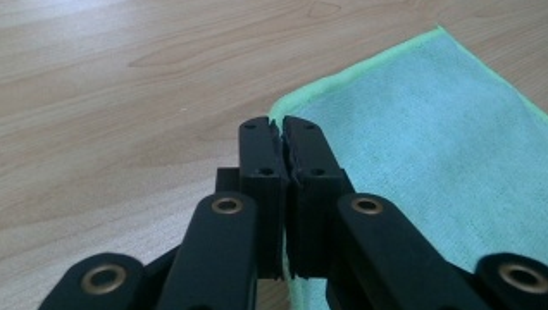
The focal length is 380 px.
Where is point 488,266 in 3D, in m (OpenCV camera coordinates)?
(0.035, 0.018, 0.064)

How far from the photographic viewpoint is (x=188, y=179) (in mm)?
165

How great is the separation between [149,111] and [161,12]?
73 millimetres

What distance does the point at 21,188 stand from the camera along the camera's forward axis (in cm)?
14.3

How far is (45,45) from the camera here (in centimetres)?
18.1

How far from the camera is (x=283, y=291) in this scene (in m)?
0.15

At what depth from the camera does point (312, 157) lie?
92 mm

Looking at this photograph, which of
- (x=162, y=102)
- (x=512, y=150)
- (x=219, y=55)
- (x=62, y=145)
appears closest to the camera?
(x=62, y=145)

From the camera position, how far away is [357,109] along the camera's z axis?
21.6 centimetres

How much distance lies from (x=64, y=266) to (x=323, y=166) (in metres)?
0.11

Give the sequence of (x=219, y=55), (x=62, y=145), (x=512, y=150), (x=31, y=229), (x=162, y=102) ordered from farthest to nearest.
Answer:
(x=512, y=150), (x=219, y=55), (x=162, y=102), (x=62, y=145), (x=31, y=229)

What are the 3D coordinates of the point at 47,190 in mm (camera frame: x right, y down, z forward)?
(-92, 14, 145)

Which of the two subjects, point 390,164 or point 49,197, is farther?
point 390,164

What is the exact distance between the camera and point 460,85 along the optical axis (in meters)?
0.25

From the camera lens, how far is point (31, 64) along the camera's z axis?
0.17m

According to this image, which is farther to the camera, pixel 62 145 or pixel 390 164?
pixel 390 164

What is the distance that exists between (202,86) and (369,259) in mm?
153

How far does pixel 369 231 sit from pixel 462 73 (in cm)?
23.3

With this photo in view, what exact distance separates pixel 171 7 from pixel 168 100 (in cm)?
7.2

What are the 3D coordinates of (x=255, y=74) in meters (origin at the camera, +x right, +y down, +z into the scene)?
(-0.010, -0.045, 0.210)

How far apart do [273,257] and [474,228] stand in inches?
5.78

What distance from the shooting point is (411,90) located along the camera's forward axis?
0.24m

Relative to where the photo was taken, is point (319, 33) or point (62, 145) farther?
point (319, 33)
